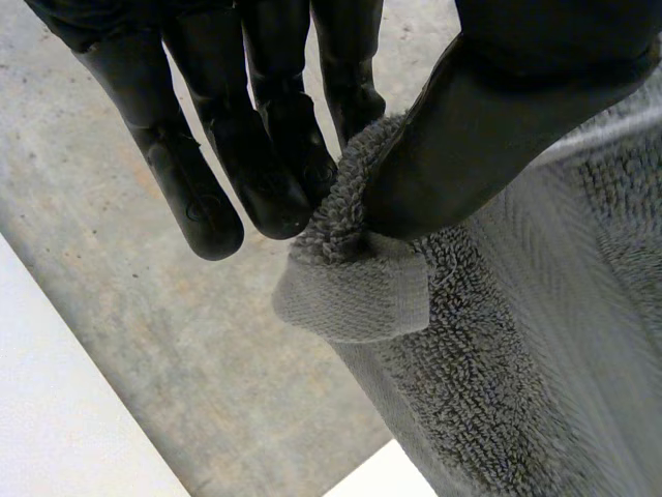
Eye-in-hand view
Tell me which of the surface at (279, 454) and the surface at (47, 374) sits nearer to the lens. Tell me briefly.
Looks like the surface at (47, 374).
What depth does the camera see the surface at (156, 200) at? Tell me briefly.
The depth is 63.9 centimetres.
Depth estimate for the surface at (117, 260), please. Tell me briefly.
About 63.0 centimetres from the camera.
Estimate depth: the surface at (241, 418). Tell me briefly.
Somewhere near 65.2 centimetres.
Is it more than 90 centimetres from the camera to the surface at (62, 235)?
no
